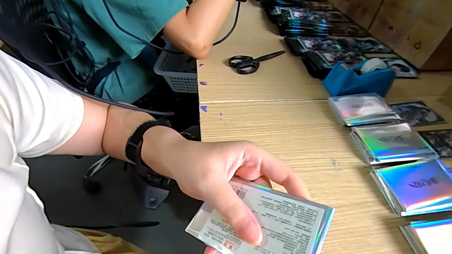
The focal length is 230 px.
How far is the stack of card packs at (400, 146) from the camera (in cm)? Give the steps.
Edges: (350, 133), (438, 156)
Real size ~ 13.9 cm
Size in the image = sqrt((438 - 350)**2 + (156 - 133)**2) = 91 px
Distance from the camera = focal length * real size / size in the image = 230 * 13.9 / 91 = 35.1 cm
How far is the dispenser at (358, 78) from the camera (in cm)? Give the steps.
Edges: (325, 78), (395, 78)
Real size ~ 13.0 cm
Size in the image = 395 - 325 = 70 px
Distance from the camera = focal length * real size / size in the image = 230 * 13.0 / 70 = 42.7 cm
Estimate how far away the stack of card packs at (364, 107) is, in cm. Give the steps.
Edges: (328, 98), (401, 119)
Real size ~ 13.1 cm
Size in the image = sqrt((401 - 328)**2 + (119 - 98)**2) = 76 px
Distance from the camera = focal length * real size / size in the image = 230 * 13.1 / 76 = 39.6 cm
